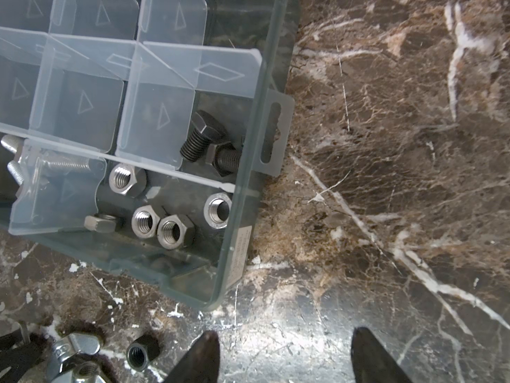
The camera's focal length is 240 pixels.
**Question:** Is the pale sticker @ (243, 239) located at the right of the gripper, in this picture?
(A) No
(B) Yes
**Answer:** A

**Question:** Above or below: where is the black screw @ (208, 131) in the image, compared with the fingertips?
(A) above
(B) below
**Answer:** A

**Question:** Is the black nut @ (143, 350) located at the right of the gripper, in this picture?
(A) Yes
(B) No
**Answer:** B

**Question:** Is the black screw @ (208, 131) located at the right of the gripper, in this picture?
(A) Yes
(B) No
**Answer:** B

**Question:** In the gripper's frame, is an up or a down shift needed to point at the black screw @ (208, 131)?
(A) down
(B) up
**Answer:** B

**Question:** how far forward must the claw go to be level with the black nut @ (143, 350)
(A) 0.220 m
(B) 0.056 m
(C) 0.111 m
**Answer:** B

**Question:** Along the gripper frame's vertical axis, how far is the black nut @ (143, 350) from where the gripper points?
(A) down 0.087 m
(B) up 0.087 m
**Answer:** A

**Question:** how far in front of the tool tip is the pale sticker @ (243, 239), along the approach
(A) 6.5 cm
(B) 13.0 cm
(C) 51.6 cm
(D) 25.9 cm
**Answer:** A

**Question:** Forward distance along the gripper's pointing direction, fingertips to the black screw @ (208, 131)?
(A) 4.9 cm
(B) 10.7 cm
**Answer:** B

